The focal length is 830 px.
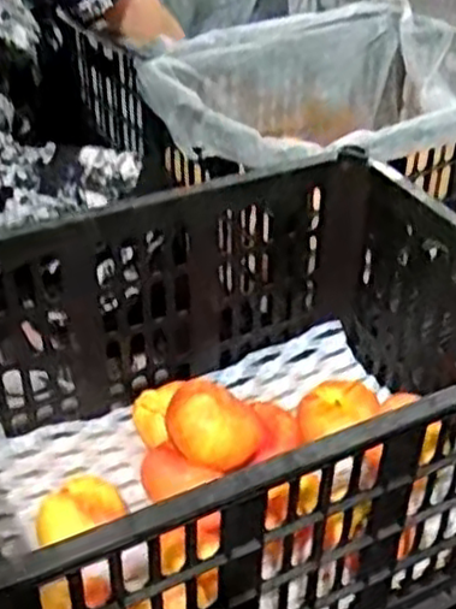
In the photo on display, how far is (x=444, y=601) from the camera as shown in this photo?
737mm

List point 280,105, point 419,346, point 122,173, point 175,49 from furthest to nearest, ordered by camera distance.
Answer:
1. point 280,105
2. point 175,49
3. point 122,173
4. point 419,346

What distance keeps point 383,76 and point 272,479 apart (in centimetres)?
103.8

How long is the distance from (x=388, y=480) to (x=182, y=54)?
79.2 centimetres

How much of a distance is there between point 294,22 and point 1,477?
83.9 cm

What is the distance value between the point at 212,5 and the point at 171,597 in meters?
1.277

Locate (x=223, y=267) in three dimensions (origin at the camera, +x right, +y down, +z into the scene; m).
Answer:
(-0.005, -0.038, 0.869)

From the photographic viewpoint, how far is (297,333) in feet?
3.090

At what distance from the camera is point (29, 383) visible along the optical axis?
810mm

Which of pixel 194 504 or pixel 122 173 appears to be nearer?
pixel 194 504

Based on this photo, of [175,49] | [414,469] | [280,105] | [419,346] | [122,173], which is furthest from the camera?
[280,105]

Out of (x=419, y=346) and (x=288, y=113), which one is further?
(x=288, y=113)

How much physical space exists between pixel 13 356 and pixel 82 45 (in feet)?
2.265

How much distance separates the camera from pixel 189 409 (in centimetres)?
73.4

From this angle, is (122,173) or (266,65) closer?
(122,173)

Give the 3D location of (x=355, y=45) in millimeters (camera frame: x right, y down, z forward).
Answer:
(207, -420, 1355)

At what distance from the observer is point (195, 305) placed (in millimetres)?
855

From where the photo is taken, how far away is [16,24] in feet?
3.653

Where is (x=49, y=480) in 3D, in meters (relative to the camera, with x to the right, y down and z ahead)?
(-0.171, 0.169, 0.799)

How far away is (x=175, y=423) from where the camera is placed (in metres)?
0.741

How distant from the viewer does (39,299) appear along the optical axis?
29.73 inches

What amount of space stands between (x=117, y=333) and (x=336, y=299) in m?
0.260

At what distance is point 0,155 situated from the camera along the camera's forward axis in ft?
3.426
